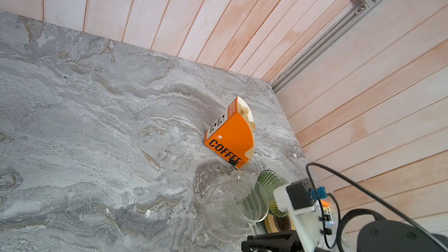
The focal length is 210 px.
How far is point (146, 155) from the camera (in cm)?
38.7
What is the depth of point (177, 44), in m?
0.539
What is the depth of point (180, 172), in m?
0.415
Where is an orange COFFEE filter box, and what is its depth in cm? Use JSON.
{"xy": [231, 135], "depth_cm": 44.9}
